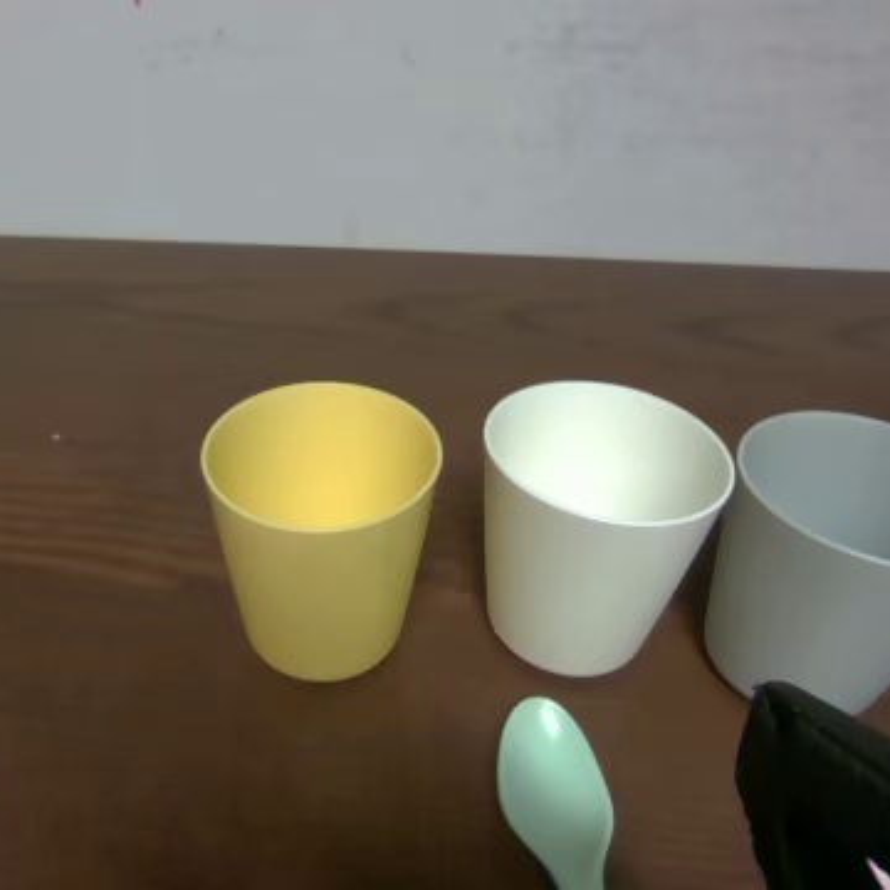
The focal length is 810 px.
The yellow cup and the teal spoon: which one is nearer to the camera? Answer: The teal spoon.
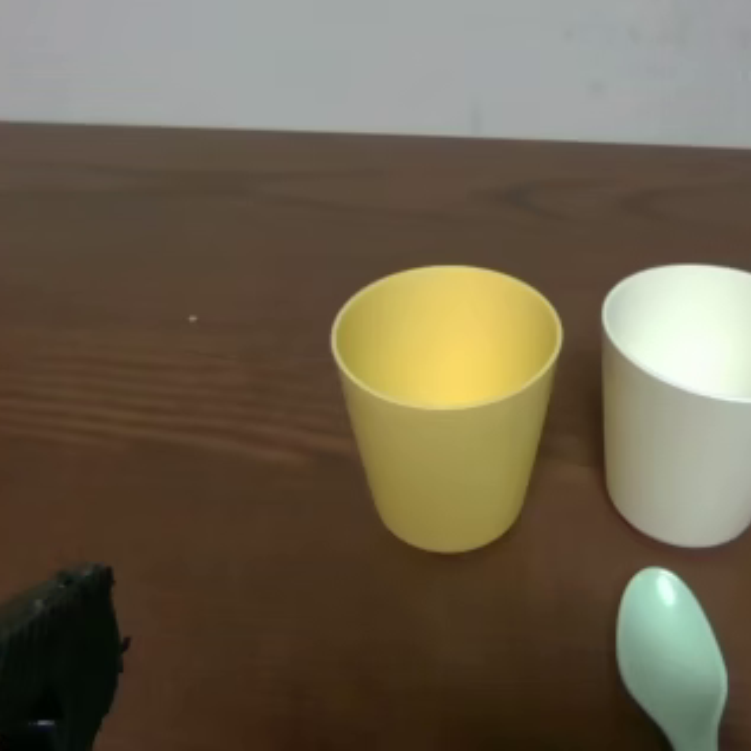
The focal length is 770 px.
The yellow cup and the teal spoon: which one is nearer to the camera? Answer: The teal spoon.
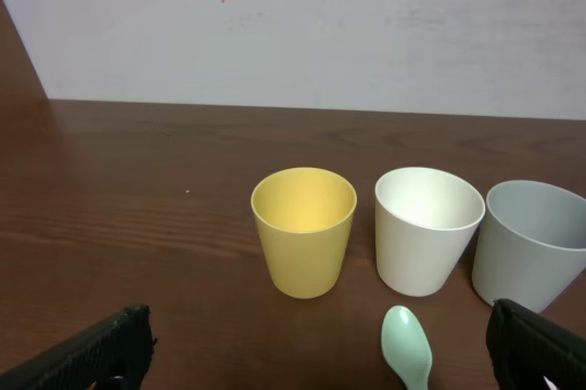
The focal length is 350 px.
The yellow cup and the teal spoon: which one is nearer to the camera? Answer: The teal spoon.
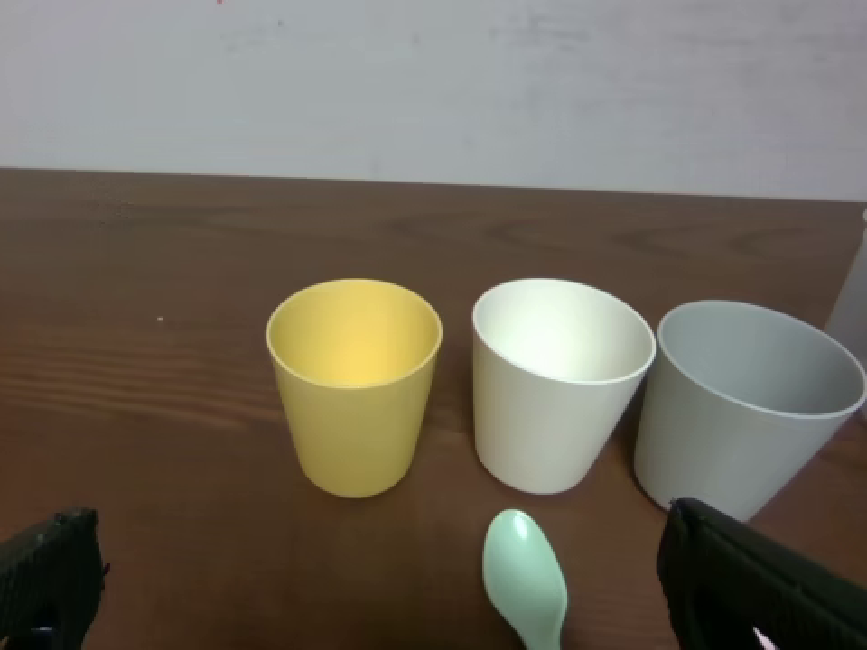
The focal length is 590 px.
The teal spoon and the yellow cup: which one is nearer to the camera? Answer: The teal spoon.
